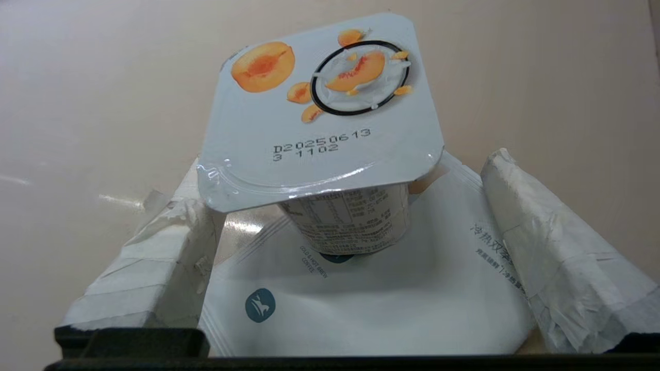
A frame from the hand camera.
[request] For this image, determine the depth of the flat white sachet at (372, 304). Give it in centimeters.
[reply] Around 12.7 centimeters.
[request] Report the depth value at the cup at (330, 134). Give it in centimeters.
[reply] 9.6 centimeters, roughly.
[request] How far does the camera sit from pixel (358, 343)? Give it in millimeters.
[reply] It's about 121 millimeters away.
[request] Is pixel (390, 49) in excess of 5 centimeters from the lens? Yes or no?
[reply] yes
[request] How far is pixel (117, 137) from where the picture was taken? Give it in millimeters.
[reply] Roughly 196 millimeters from the viewpoint.
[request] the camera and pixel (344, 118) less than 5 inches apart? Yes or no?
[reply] yes
